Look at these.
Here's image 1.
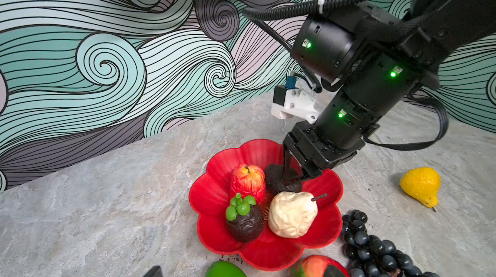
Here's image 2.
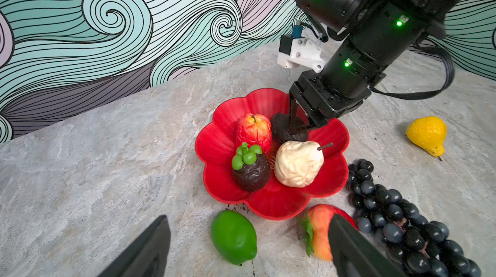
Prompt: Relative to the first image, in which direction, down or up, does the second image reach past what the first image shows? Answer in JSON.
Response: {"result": "down"}

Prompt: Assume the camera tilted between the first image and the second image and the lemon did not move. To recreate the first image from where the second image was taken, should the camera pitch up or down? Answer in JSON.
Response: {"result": "up"}

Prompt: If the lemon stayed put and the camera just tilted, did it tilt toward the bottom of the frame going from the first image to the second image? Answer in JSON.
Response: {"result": "yes"}

